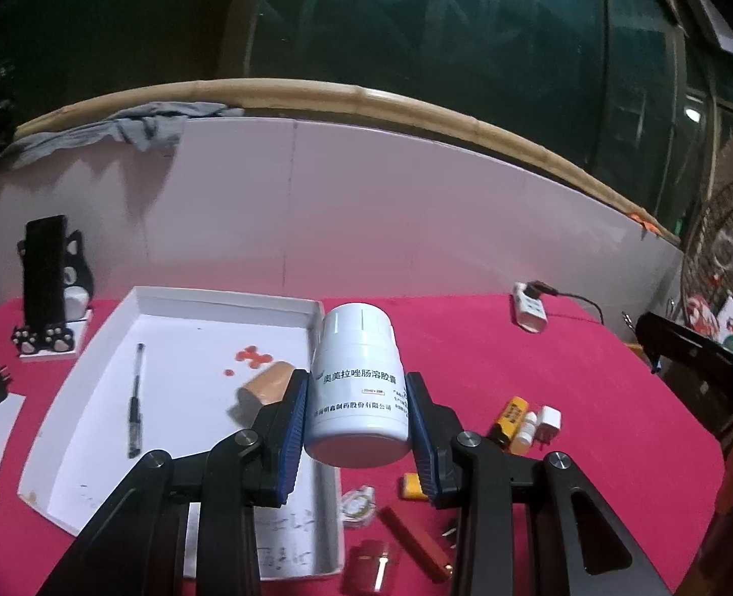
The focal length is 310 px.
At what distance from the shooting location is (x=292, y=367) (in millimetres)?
260

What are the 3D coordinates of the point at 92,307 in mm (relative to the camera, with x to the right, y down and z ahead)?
(-388, 10, 315)

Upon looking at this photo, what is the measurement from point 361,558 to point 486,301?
47.6cm

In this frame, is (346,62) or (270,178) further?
(346,62)

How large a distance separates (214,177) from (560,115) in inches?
34.74

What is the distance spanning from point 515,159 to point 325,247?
0.39 m

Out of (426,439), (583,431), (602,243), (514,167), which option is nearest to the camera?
(426,439)

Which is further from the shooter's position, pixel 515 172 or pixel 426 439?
pixel 515 172

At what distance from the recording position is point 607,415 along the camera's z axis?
1.035ft

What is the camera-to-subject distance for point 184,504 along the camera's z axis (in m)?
0.06

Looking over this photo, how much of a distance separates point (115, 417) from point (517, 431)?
1.308 ft

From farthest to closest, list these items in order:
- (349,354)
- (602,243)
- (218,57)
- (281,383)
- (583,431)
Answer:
1. (602,243)
2. (218,57)
3. (583,431)
4. (281,383)
5. (349,354)

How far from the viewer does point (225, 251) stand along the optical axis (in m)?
0.38

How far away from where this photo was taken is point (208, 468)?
6.0 centimetres

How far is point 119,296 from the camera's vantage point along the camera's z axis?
34.6 cm

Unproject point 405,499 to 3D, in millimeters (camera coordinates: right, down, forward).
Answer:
(33, 164, 216)

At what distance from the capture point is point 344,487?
8.61 inches

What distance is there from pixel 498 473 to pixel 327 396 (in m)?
0.06

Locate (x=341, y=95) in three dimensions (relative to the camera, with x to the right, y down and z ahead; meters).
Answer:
(-0.031, -0.267, 0.348)

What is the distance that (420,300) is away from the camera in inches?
19.89

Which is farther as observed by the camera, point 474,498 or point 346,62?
point 346,62

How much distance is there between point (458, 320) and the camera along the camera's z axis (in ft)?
1.54

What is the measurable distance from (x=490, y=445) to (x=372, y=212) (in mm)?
381
